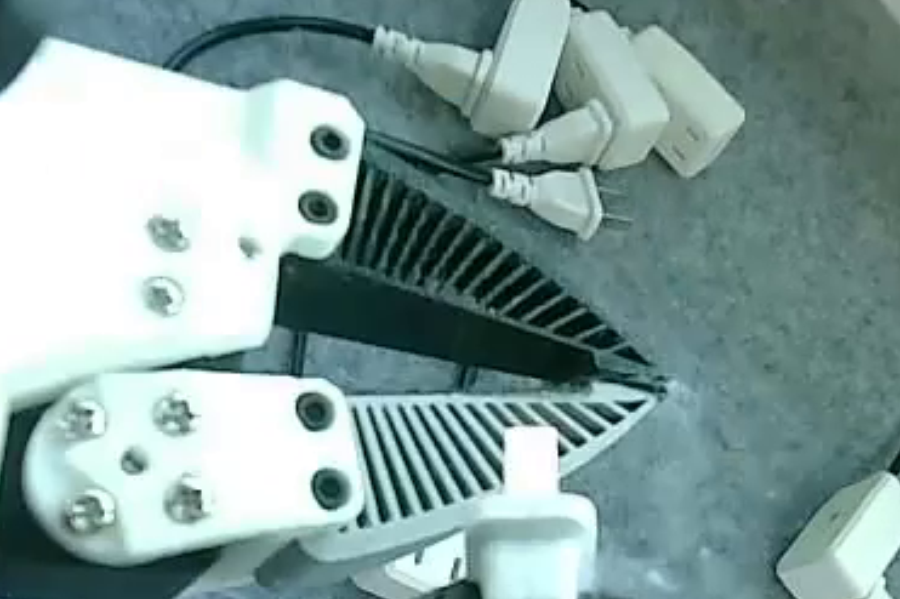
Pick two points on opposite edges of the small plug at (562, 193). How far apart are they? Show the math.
Real size ≈ 3.1 cm
Opposite edges: (518, 172), (605, 214)
Apparent size = √((605 − 518)² + (214 − 172)²) = 97 px
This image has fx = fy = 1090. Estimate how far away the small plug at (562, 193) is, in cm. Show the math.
Distance from the camera = focal length × real size / apparent size = 1090 × 3.1 / 97 = 34.8 cm
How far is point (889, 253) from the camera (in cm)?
43.3
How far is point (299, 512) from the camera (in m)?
0.14
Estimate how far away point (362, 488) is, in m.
0.15
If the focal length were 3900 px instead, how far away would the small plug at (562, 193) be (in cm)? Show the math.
Distance from the camera = focal length × real size / apparent size = 3900 × 3.1 / 97 = 124.6 cm
